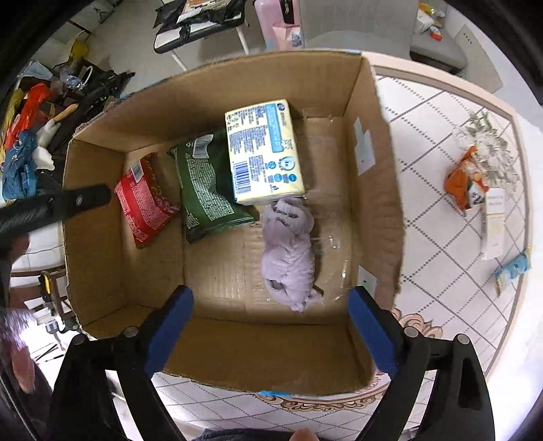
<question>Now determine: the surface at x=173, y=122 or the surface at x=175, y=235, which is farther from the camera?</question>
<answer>The surface at x=175, y=235</answer>
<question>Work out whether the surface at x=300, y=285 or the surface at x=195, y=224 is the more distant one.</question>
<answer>The surface at x=195, y=224</answer>
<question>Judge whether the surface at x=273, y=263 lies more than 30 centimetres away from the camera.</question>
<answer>No</answer>
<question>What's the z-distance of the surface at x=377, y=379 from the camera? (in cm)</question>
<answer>21.7 centimetres</answer>
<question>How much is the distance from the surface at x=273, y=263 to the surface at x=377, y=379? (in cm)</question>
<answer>24.9 centimetres</answer>
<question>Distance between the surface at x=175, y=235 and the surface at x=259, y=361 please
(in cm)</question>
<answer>17.3 centimetres</answer>
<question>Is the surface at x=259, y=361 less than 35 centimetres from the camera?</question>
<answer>Yes</answer>
